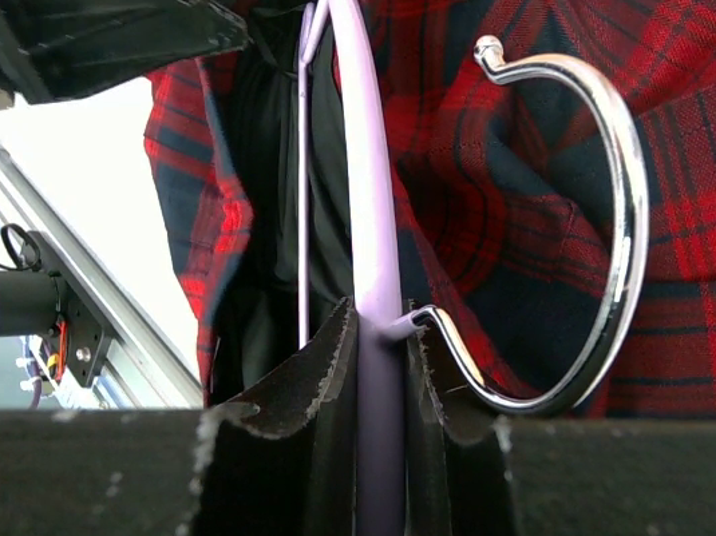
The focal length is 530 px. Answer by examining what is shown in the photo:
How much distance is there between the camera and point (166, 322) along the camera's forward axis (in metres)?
0.432

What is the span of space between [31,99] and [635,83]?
223mm

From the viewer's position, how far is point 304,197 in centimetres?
24.9

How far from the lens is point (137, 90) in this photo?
0.469 metres

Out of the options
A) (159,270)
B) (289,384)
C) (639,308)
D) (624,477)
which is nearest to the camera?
(624,477)

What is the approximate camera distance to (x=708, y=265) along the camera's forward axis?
169mm

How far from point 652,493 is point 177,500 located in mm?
29

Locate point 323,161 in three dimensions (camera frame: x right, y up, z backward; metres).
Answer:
(-0.017, 0.052, -0.247)

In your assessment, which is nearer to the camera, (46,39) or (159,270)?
(46,39)

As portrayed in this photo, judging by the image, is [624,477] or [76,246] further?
[76,246]

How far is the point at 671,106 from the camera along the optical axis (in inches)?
6.81

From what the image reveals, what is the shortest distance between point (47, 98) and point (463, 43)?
174 millimetres

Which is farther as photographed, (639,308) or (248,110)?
(248,110)

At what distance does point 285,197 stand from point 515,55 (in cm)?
13.0

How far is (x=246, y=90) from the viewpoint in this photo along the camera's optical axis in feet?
0.895

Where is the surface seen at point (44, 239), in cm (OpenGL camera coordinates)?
(-31.9, 2.9, -53.2)

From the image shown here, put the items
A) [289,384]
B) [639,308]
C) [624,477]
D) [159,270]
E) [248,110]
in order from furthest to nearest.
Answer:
[159,270] > [248,110] > [639,308] > [289,384] > [624,477]

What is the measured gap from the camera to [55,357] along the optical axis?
50.6 centimetres

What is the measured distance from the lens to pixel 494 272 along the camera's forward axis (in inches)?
8.66

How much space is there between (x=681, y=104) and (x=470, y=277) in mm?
102

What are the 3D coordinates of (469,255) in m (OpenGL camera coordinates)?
(0.049, 0.006, -0.231)

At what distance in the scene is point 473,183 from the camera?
21.5 centimetres

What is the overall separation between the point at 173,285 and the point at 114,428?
41.8 cm
